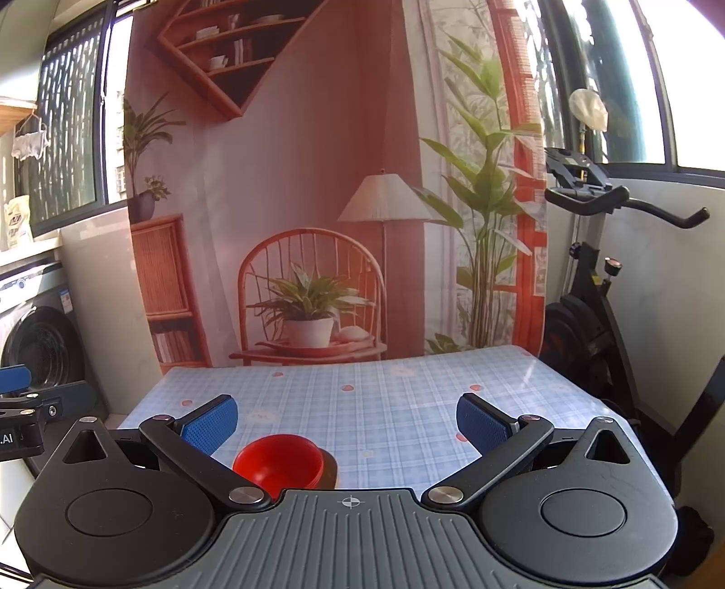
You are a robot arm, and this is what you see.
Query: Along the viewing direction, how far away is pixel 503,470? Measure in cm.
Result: 6.3
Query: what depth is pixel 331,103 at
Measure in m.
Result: 0.759
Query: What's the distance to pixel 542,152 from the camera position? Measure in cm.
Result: 79.0
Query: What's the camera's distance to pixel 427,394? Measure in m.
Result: 0.666
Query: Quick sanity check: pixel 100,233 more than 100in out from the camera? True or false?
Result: false
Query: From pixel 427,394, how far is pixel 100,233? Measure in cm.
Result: 147.0
